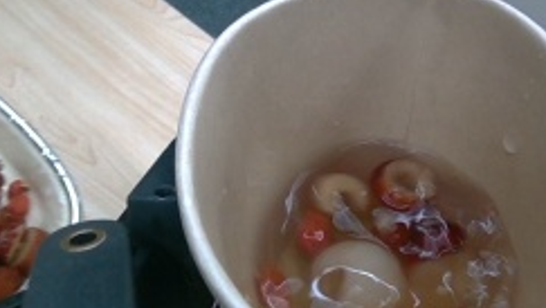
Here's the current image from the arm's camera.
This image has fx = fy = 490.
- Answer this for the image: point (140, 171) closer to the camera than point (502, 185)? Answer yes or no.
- No
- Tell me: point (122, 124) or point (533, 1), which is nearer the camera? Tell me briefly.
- Looks like point (122, 124).
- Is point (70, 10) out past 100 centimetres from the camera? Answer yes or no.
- No
